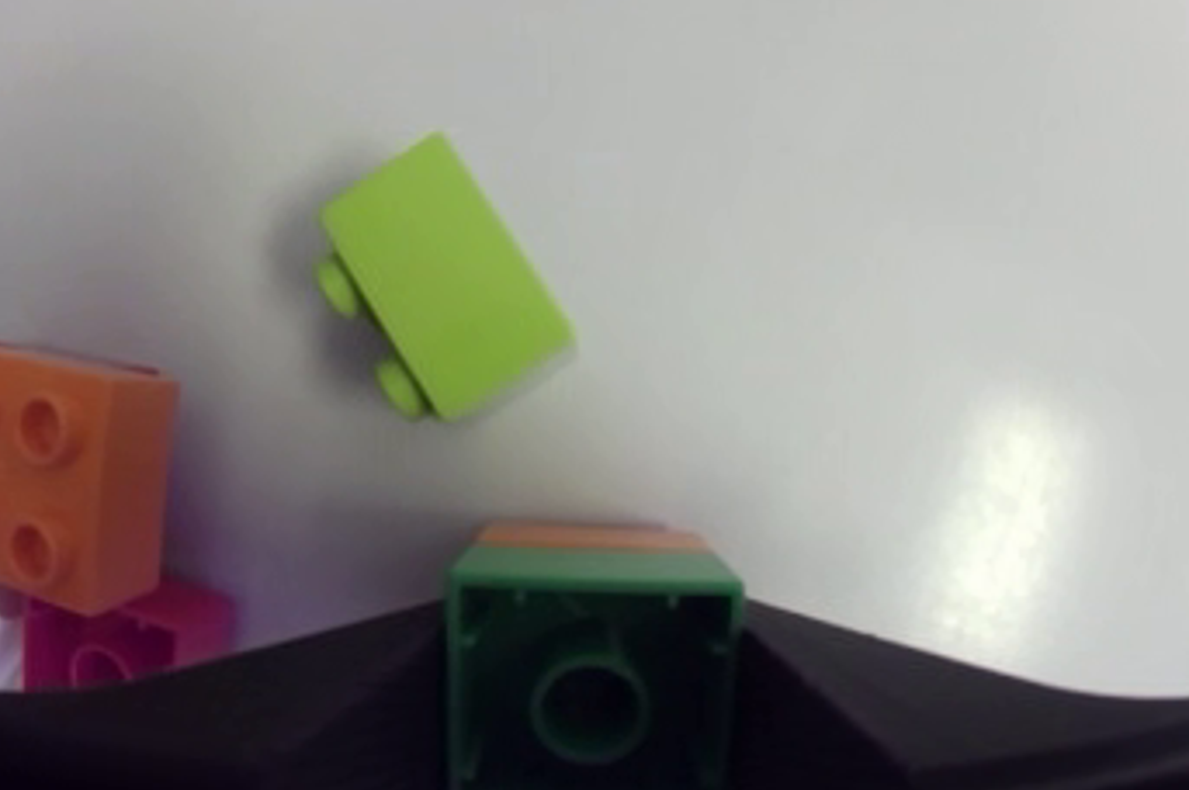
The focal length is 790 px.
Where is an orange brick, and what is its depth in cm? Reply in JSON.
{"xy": [53, 472], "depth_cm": 8.3}
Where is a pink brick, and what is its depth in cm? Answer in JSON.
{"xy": [129, 635], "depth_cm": 10.4}
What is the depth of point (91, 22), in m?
0.121
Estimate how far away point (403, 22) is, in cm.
12.3
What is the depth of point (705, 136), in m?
0.123
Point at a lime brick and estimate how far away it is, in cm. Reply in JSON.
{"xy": [441, 275], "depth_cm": 9.1}
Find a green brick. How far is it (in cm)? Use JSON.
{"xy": [591, 691], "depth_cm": 9.1}
